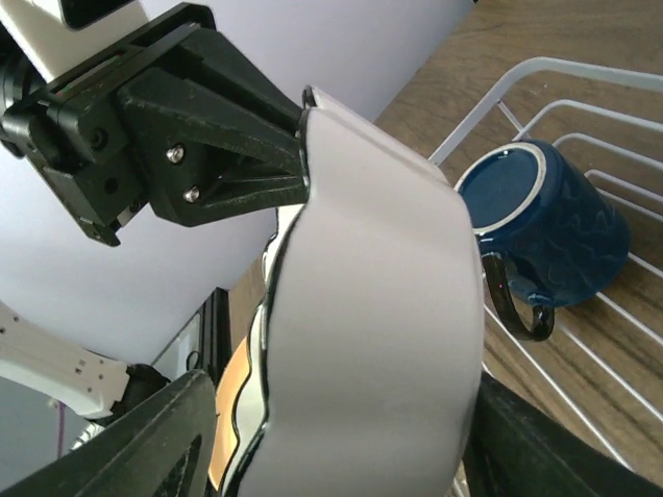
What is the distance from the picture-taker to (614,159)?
0.319 metres

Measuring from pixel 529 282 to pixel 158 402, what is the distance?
0.241m

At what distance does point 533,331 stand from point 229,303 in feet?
1.928

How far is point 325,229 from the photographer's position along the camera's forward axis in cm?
7.1

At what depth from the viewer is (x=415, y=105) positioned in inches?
23.73

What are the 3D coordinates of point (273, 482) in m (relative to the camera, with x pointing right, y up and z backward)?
(-0.010, -0.039, -0.067)

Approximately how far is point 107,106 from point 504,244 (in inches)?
8.24

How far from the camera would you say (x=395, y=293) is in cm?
7.0

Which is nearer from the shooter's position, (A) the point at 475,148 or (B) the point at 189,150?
(B) the point at 189,150

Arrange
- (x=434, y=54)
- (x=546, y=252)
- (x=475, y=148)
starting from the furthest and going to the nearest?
(x=434, y=54)
(x=475, y=148)
(x=546, y=252)

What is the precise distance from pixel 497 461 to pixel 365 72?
0.712m

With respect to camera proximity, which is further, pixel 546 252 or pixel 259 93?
pixel 546 252

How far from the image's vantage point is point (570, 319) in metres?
0.283

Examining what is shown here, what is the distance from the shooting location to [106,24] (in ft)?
0.499

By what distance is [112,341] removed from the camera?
2.814ft

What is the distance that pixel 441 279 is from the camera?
76mm

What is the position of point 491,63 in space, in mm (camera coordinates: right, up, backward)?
(203, 236, -512)

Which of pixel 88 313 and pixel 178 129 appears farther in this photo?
pixel 88 313

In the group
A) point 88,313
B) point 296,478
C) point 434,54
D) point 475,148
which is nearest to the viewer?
point 296,478

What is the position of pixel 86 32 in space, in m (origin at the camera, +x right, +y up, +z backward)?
(-0.090, 0.079, -0.147)

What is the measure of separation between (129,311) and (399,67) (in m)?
0.708

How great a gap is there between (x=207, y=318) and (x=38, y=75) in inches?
26.58

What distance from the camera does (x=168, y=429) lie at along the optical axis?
0.077 meters
